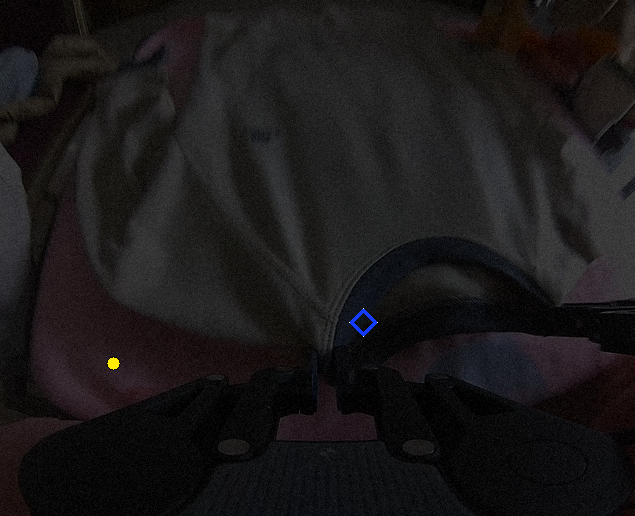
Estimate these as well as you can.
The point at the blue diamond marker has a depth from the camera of 16.8 centimetres.
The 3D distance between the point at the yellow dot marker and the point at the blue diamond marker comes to 15.4 centimetres.
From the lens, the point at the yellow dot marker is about 15.8 centimetres away.
